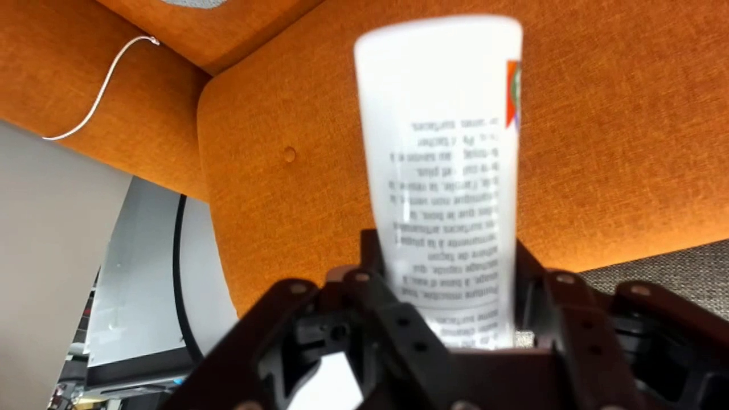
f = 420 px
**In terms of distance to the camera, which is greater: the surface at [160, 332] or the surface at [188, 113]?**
The surface at [160, 332].

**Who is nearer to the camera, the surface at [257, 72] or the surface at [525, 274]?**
The surface at [525, 274].

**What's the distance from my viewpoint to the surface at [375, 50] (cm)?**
11.6 centimeters.

